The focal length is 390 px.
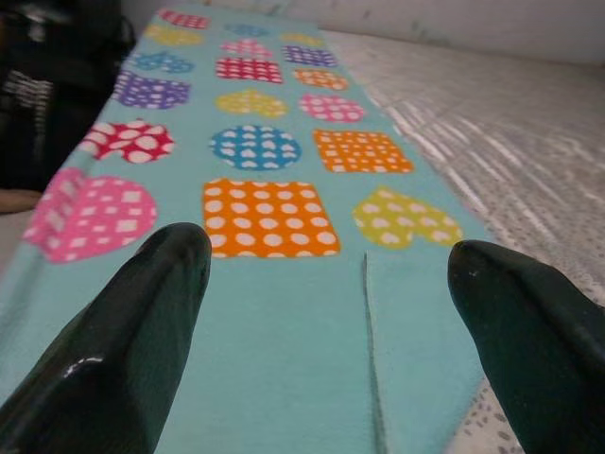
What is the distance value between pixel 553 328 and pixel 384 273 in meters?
0.301

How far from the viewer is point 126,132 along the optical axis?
1.663 ft

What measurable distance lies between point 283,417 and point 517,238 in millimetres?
357

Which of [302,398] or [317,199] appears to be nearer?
[302,398]

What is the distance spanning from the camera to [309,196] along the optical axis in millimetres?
452

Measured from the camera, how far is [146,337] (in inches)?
2.52

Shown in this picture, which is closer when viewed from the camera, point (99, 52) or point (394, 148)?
point (394, 148)

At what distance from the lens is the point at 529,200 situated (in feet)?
1.752

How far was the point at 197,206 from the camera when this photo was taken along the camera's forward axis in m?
0.402

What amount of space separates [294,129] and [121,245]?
34.6cm

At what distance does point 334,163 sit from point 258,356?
322mm

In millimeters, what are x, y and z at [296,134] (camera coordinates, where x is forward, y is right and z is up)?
(587, -14, 142)

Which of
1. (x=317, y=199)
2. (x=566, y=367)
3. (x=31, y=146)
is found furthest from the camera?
(x=31, y=146)

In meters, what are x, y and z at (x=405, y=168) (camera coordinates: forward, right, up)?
(0.544, 0.142, 0.083)

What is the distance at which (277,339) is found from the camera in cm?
28.5

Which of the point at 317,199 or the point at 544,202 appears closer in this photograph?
the point at 317,199

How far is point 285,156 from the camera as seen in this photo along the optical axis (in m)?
0.526

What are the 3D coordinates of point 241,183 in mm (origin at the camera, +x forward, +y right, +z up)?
(453, -75, 53)

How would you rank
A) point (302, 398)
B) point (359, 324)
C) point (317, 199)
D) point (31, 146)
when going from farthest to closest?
point (31, 146) → point (317, 199) → point (359, 324) → point (302, 398)

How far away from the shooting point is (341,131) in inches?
24.39

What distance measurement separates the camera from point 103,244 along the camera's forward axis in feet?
1.107

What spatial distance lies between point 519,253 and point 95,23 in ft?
3.661

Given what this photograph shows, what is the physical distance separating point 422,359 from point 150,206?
0.961ft
